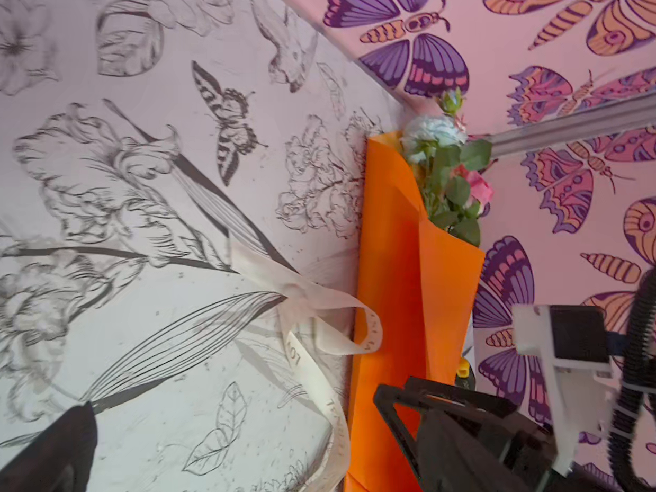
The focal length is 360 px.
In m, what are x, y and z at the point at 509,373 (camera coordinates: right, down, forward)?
(0.316, 0.215, 0.751)

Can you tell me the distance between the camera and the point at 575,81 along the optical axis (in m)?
0.627

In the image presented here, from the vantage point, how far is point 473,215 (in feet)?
1.922

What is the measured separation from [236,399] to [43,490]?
0.228 metres

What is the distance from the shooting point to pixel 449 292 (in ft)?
1.377

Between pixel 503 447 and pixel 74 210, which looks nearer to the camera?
pixel 74 210

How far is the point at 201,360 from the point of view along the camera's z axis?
258 millimetres

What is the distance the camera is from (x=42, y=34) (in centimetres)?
18.0

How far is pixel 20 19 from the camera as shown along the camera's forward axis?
0.171 m

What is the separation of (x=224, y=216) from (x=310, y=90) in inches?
7.39

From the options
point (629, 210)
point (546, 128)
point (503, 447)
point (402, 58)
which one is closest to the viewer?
point (503, 447)

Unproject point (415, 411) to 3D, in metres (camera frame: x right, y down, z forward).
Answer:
(0.060, 0.115, 0.293)

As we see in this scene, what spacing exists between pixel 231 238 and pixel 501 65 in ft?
1.626

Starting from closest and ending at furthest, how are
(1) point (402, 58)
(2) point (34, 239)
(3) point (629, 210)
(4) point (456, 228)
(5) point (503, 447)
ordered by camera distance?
(2) point (34, 239), (5) point (503, 447), (1) point (402, 58), (4) point (456, 228), (3) point (629, 210)

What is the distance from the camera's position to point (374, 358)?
1.289 ft

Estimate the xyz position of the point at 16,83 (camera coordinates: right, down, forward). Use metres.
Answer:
(-0.178, -0.087, 0.168)

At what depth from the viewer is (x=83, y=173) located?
0.196m

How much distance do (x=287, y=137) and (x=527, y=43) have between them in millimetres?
380

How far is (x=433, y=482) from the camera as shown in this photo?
0.318 ft

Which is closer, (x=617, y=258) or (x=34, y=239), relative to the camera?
(x=34, y=239)

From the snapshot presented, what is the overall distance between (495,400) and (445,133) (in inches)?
13.02

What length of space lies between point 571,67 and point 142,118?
0.616 metres

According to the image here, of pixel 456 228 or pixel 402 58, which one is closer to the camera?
pixel 402 58
